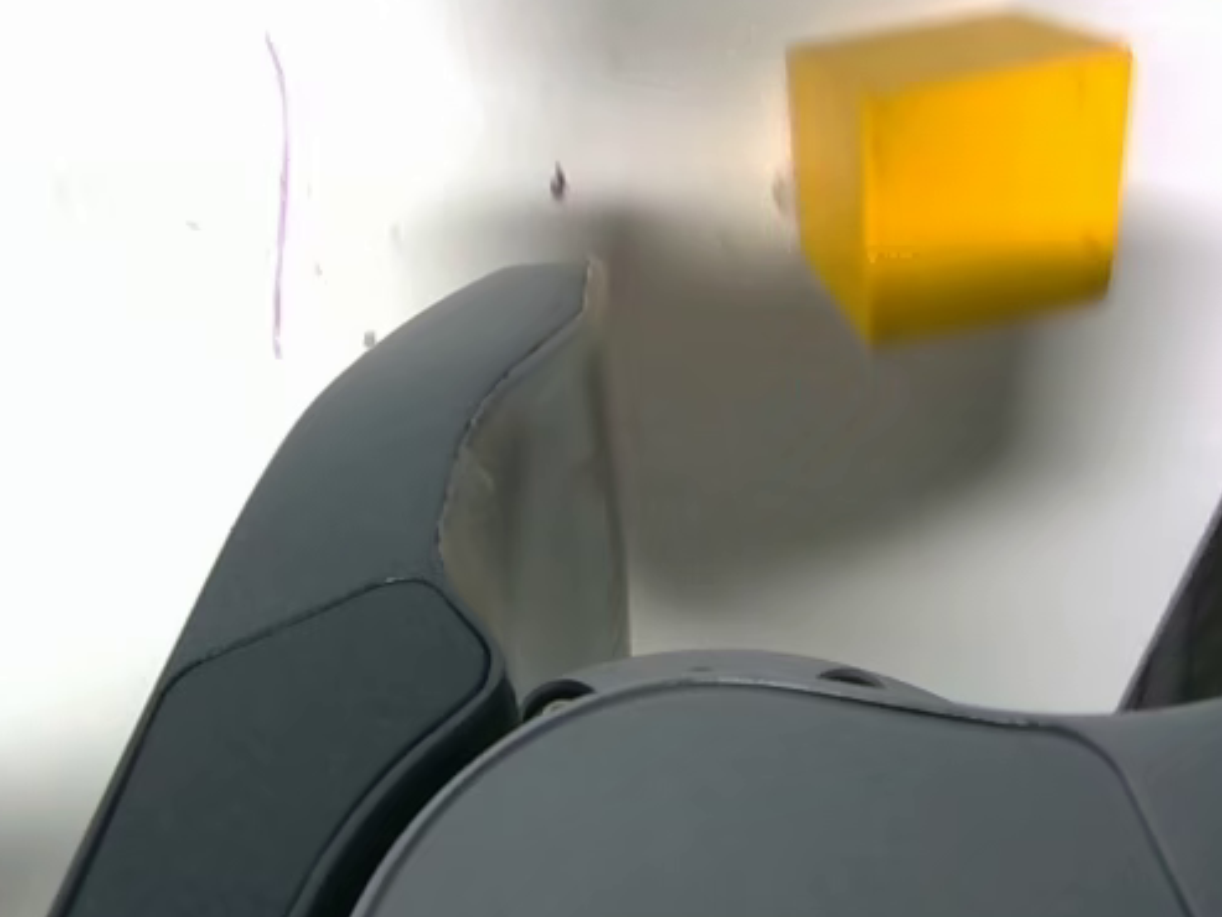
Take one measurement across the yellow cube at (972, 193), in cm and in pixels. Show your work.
True size ≈ 4.9 cm
Endpoints: (946, 24), (992, 320)
Size in pixels = √((992 - 946)² + (320 - 24)²) = 300 px
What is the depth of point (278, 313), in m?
0.181
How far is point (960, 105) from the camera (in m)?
0.133
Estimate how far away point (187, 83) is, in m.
0.160
